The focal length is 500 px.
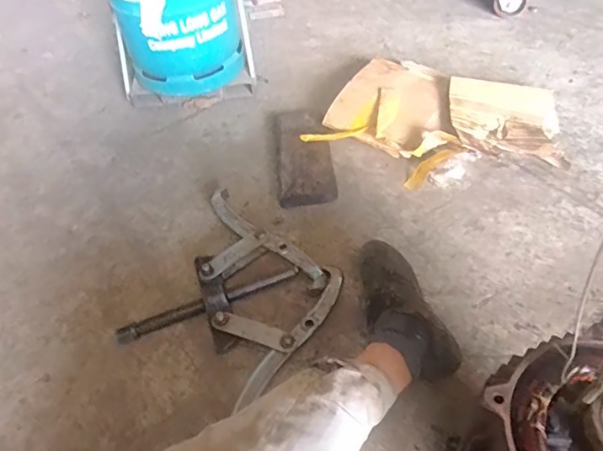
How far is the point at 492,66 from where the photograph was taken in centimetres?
136.2

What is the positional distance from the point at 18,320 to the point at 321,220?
608mm

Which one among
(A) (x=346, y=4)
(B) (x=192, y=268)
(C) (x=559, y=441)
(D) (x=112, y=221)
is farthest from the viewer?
(A) (x=346, y=4)

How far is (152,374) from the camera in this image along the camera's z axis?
813mm

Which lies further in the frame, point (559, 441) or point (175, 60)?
point (175, 60)

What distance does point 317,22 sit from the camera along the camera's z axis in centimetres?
160.3

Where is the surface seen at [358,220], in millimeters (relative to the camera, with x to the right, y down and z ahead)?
(115, -9, 1013)

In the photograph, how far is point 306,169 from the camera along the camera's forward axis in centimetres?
109.5

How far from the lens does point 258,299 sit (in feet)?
2.947

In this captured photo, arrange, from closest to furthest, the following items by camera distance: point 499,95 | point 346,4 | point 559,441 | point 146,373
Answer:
point 559,441
point 146,373
point 499,95
point 346,4

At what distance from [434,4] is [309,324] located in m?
1.252

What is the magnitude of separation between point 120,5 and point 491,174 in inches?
36.21

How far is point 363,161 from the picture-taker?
1.126 metres

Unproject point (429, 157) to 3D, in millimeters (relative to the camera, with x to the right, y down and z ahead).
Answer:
(278, -147, 1084)

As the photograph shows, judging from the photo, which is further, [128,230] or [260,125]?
[260,125]

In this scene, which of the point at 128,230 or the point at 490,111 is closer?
the point at 128,230

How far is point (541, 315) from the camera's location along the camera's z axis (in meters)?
0.835

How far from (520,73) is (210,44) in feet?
2.651

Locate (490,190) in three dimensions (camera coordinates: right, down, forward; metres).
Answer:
(0.395, -0.073, 1.044)

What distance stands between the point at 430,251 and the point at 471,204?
0.506 ft

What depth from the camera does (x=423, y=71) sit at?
132.6cm

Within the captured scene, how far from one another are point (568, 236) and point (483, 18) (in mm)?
872

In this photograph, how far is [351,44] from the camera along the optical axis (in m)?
1.514
